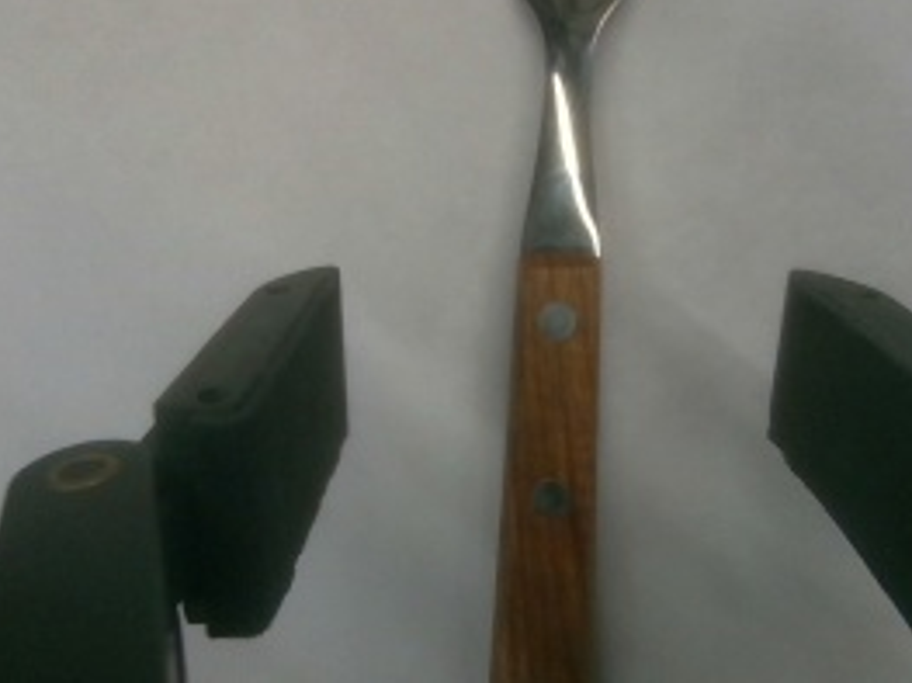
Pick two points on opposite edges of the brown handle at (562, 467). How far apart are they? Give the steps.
Real size ≈ 1.4 cm
Opposite edges: (506, 467), (593, 468)
Size in the image = sqrt((593 - 506)^2 + (468 - 467)^2) = 87 px
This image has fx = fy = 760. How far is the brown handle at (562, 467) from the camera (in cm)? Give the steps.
Depth = focal length * real size / size in the image = 760 * 1.4 / 87 = 12.2 cm
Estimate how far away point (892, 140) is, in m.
0.130
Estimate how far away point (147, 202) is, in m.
0.141
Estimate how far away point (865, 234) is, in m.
0.129
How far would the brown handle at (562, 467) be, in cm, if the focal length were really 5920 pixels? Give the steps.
Depth = focal length * real size / size in the image = 5920 * 1.4 / 87 = 95.3 cm
